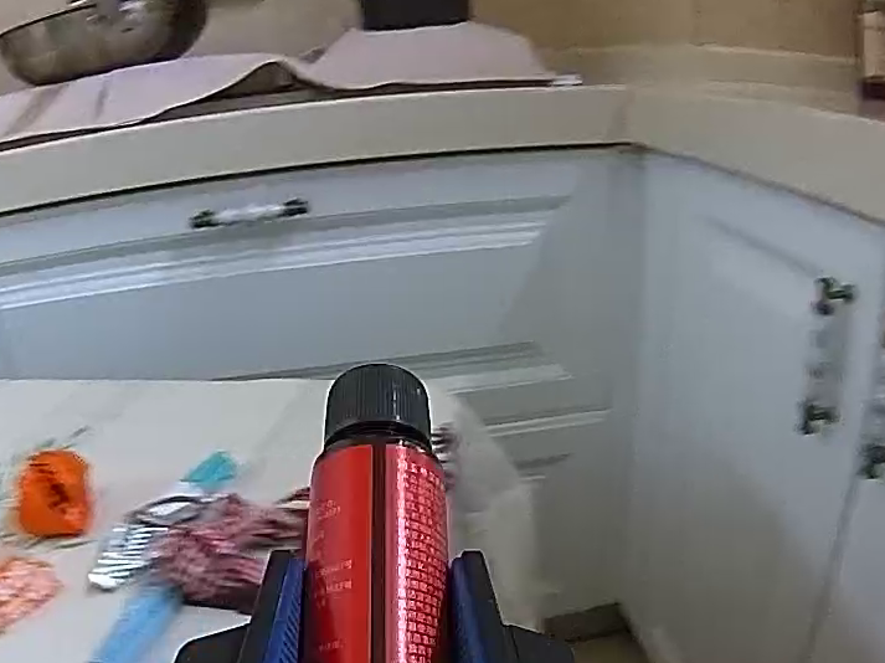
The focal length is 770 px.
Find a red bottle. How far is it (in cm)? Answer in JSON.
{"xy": [372, 625], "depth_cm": 10.5}
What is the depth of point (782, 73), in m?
0.792
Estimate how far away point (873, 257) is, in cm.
42.8
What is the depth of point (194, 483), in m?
0.396
